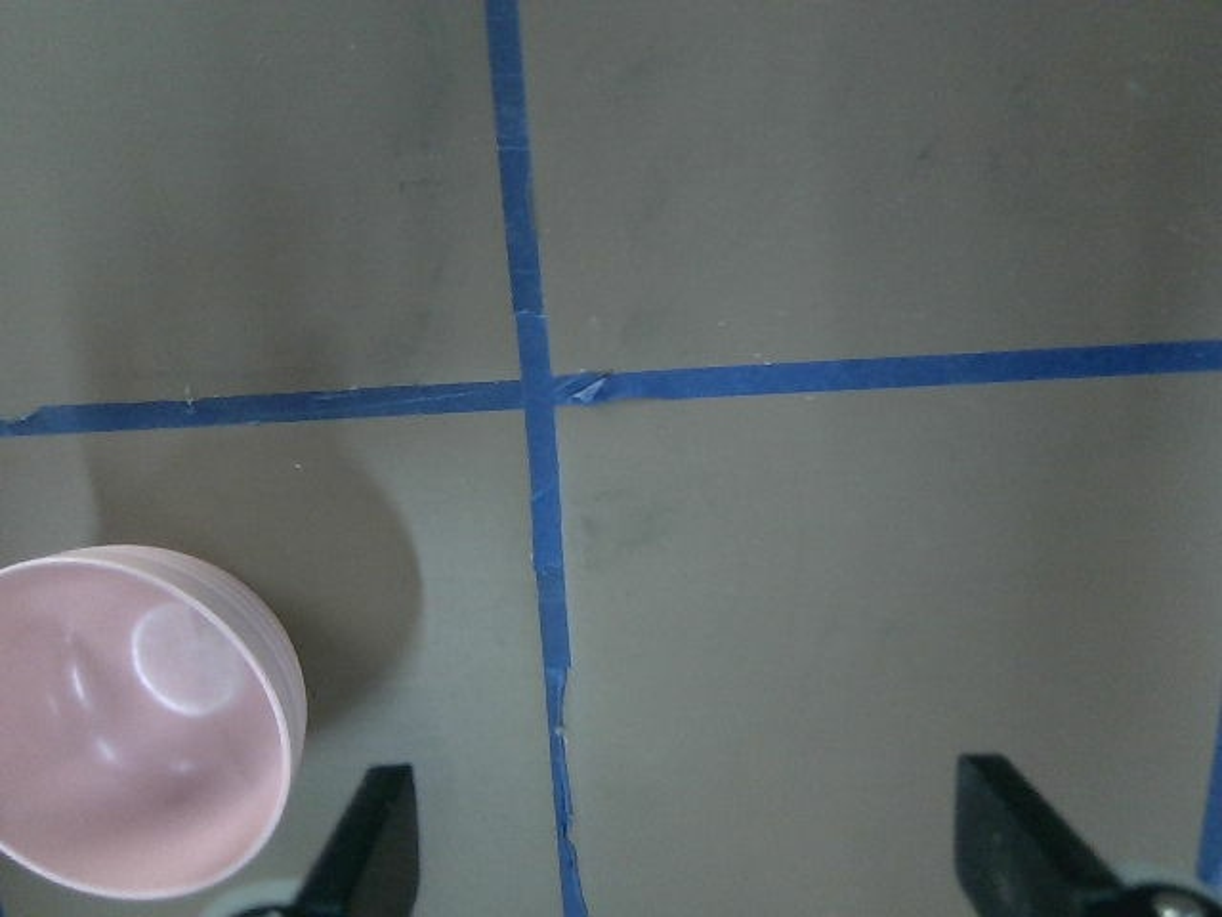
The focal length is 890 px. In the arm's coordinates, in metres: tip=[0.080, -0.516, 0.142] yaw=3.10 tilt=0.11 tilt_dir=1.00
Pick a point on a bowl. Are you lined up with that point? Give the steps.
Bowl: at (155, 688)
Going straight down, the gripper lands at: (676, 546)
Error right in the picture ≈ -0.196 m
Error up in the picture ≈ -0.056 m
Picture right, in the arm's axes = (cos(yaw), sin(yaw)) = (cos(3.10), sin(3.10)) = (-0.999, 0.042)
Picture up, in the arm's axes = (-sin(yaw), cos(yaw)) = (-0.042, -0.999)
Move = error right × picture right + error up × picture up = -0.196 × (-0.999, 0.042) + (-0.056) × (-0.042, -0.999) = (0.198, 0.048) m
New position = tip + move = (0.080, -0.516) + (0.198, 0.048) = (0.278, -0.468) m
Length of the move = √(0.198² + 0.048²) = 0.204 m
Lined up (within 0.02 m)? 0.204 ≥ 0.02, so no
